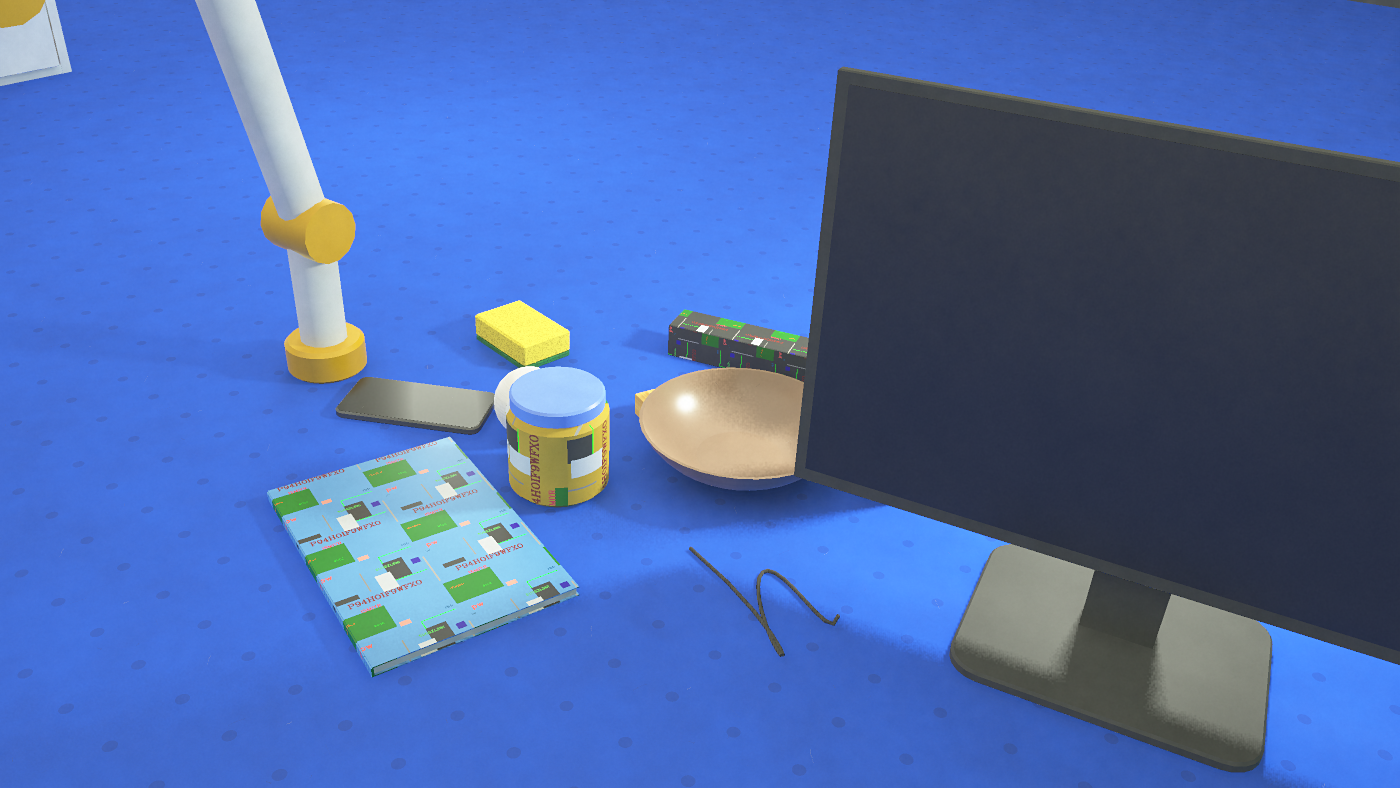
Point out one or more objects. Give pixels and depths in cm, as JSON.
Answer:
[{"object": "monitor", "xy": [1116, 392], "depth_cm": 77.2}, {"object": "jar", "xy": [558, 436], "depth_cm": 95.1}]

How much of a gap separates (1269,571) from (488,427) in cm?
67.8

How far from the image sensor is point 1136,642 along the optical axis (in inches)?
34.10

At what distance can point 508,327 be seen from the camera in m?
1.21

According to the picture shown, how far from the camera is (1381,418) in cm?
70.3

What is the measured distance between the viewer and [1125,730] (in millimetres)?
796

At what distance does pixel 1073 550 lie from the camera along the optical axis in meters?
0.84

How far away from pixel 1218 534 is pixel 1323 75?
6.563ft

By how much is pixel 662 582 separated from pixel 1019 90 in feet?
5.22

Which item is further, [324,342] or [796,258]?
[796,258]

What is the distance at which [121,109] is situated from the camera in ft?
6.05

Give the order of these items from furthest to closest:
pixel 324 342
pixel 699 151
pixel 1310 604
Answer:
pixel 699 151 > pixel 324 342 > pixel 1310 604

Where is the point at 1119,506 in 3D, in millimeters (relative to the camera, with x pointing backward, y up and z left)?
(-810, -80, -297)

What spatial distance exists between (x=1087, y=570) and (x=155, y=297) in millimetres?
1033

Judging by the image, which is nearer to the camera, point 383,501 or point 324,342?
point 383,501

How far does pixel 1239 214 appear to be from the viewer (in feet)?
2.25

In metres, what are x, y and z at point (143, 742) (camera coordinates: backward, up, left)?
(-0.756, -0.231, 0.368)

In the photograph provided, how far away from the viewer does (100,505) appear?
3.176 ft
